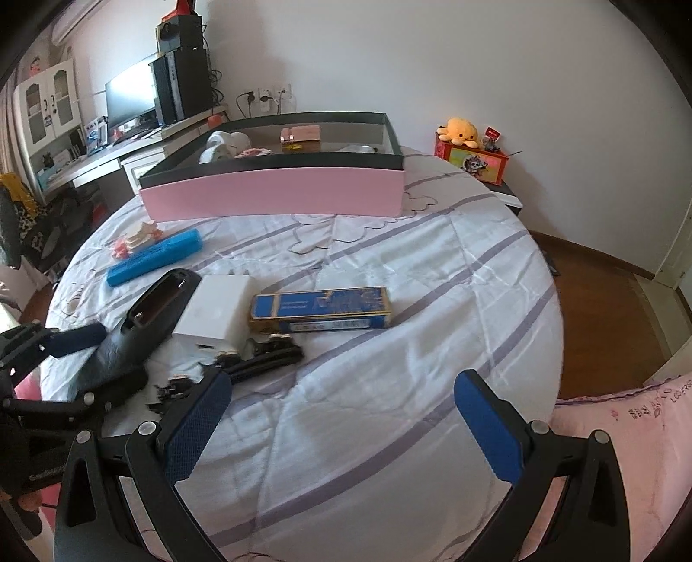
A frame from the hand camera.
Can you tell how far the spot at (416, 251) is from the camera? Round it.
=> 0.19 m
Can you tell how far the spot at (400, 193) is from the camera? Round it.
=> 0.21 m
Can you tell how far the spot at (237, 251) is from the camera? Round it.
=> 0.20 m
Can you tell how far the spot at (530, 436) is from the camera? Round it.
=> 0.06 m
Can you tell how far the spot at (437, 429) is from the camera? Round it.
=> 0.11 m
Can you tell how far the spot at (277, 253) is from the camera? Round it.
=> 0.20 m
